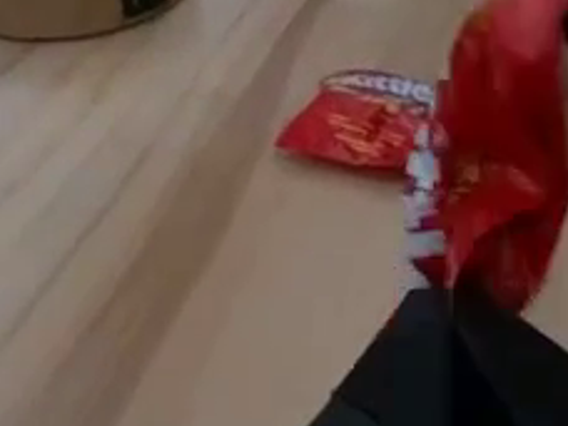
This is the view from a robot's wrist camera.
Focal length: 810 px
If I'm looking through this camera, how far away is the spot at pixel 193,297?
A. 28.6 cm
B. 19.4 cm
A.
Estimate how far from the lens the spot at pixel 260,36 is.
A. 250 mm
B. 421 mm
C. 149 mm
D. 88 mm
B.
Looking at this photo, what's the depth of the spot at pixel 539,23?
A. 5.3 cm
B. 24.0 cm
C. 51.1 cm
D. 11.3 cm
D.
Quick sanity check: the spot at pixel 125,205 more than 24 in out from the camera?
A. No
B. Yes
A.
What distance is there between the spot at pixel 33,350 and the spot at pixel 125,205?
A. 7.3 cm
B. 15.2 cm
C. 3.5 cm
A.
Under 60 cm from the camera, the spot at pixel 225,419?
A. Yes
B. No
A.
